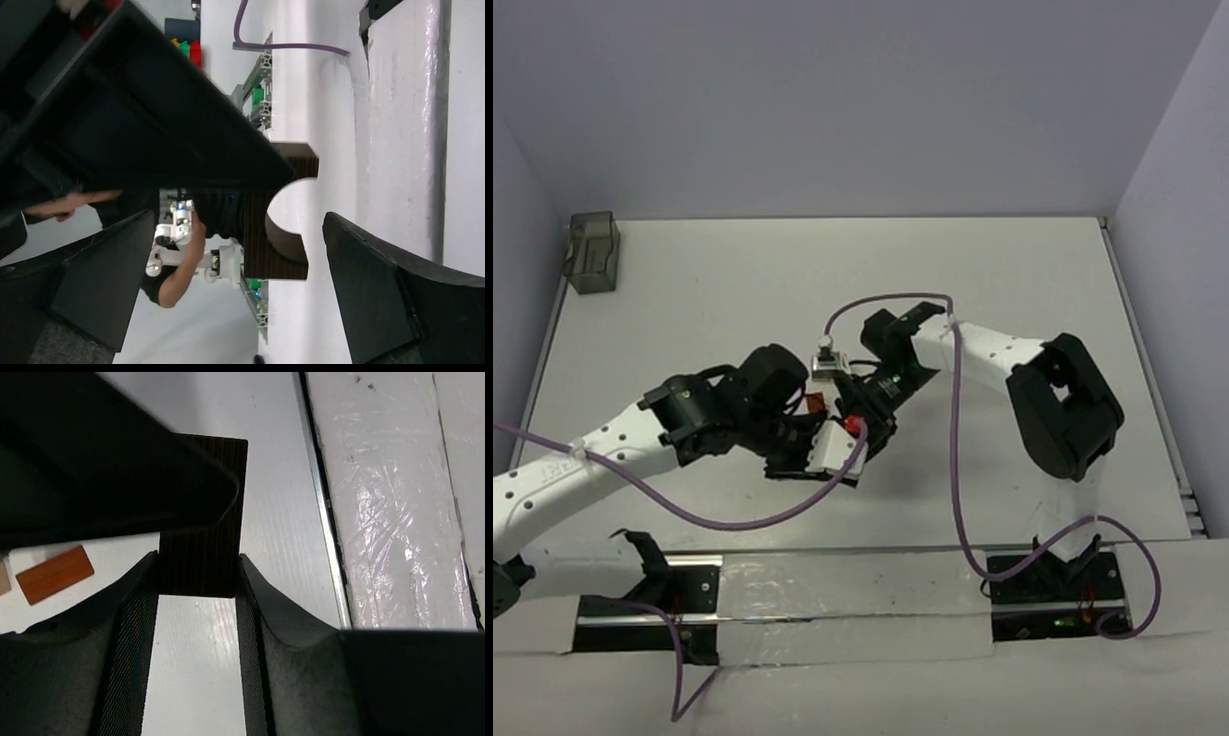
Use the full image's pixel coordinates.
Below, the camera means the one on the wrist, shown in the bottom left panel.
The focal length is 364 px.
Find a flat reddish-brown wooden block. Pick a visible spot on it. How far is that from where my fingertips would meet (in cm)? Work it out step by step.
Where the fingertips would meet: at (196, 559), depth ≈ 14.9 cm
Flat reddish-brown wooden block: at (55, 573), depth ≈ 31.5 cm
Ahead = object depth − fingertip depth = 31.5 − 14.9 = 16.6 cm
Right of the fingertips ≈ -13.0 cm
Down from the fingertips ≈ 3.3 cm
Straight-line distance = √(ahead² + right² + down²) = √(16.6² + (-13.0)² + 3.3²) = 21.3 cm
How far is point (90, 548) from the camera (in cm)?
33.2
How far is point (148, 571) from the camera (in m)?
0.120
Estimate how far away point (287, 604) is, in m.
0.092
